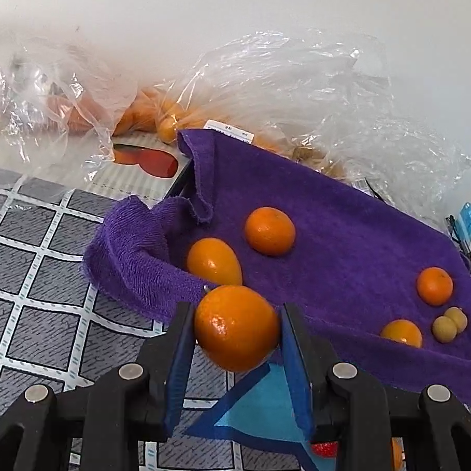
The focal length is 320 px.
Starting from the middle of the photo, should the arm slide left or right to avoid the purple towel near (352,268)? left
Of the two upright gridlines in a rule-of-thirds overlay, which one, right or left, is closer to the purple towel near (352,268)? right
